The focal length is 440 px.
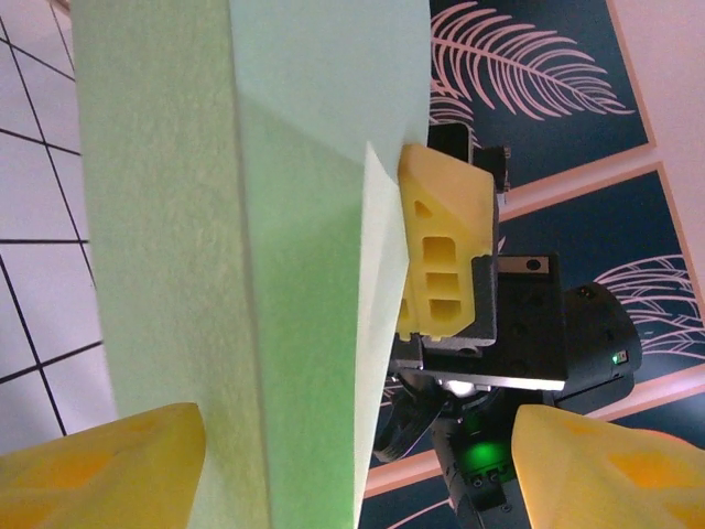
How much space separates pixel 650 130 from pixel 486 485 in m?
0.620

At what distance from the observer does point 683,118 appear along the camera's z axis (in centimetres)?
62.3

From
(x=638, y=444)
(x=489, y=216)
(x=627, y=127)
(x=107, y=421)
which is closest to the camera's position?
(x=638, y=444)

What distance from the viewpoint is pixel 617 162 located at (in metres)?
0.640

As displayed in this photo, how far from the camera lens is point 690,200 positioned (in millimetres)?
633

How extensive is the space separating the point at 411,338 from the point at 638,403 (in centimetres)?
69.2

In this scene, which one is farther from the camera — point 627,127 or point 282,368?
point 627,127

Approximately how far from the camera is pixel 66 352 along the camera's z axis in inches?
14.27

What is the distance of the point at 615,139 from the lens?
63.7 centimetres

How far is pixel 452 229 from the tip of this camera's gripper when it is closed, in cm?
6.3

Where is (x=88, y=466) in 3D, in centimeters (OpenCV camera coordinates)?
(-4.2, 3.2, 7.0)

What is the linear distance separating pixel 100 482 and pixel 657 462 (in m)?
0.087

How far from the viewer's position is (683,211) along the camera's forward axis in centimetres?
63.5

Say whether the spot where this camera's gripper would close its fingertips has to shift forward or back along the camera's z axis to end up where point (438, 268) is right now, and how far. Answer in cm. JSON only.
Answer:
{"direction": "forward", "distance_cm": 4.3}

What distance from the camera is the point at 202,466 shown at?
9.4 cm

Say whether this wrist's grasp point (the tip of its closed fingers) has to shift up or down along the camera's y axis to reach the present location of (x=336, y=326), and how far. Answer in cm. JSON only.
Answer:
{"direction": "up", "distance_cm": 2.2}

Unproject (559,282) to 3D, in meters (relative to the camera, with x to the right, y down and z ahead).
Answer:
(0.087, 0.006, 0.181)

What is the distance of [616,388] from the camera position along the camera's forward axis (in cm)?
24.6

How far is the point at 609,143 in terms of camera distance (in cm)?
63.9

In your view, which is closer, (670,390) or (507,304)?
(507,304)

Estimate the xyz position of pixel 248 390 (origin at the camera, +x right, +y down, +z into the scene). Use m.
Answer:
(-0.019, 0.023, 0.082)

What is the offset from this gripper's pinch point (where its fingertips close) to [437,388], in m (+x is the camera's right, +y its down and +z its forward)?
(0.041, 0.024, 0.116)

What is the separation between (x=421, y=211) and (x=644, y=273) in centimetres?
67.1

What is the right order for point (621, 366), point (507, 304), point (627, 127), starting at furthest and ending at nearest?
point (627, 127), point (621, 366), point (507, 304)

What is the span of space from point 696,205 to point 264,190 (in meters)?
0.766

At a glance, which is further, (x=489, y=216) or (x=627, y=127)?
(x=627, y=127)

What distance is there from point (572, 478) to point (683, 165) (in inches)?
29.11
